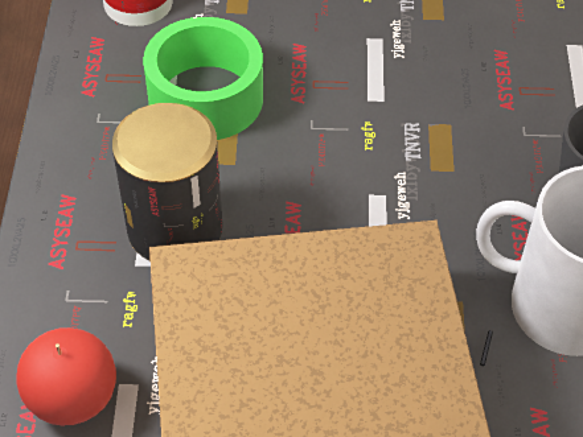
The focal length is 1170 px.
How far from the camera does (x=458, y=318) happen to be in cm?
79.0

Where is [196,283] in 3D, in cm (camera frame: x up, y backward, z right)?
(-4.5, -80.6, -6.5)

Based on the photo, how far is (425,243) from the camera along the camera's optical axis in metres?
0.828

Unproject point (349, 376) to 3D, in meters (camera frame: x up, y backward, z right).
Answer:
(-0.104, -0.762, 0.038)

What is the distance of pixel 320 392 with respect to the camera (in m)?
0.755

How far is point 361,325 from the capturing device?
78.6 centimetres

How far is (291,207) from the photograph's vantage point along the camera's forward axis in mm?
931

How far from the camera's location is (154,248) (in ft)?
2.702

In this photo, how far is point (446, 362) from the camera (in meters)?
0.769

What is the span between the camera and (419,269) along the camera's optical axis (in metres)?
0.814

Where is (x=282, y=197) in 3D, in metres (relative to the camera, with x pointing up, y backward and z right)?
(0.017, -0.937, -0.007)

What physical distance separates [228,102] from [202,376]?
0.878 feet

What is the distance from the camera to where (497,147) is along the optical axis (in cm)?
97.2
